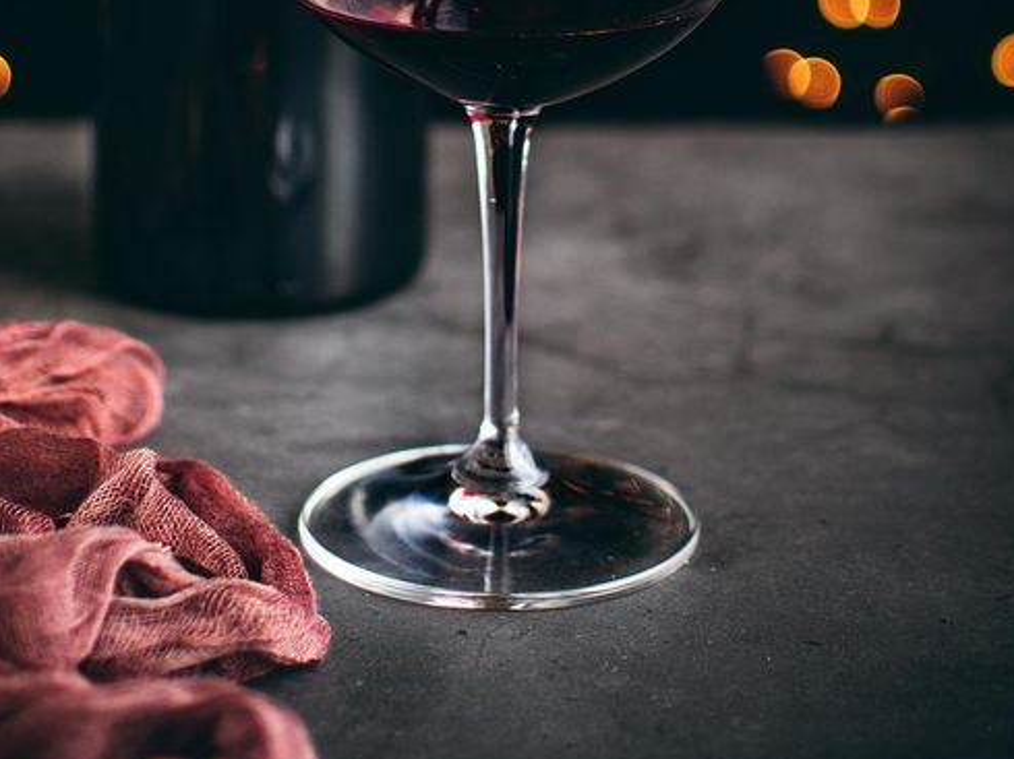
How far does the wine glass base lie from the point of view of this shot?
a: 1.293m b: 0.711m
b
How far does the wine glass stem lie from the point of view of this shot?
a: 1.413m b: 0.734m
b
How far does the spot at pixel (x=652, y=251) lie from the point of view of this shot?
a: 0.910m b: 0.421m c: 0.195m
a
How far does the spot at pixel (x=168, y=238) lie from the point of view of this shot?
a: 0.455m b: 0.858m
b
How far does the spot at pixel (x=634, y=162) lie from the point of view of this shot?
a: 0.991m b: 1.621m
a
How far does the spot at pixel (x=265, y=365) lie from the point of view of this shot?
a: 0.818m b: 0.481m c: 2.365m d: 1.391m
a
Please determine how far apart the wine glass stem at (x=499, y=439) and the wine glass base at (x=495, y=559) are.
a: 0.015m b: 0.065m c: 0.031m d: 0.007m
c
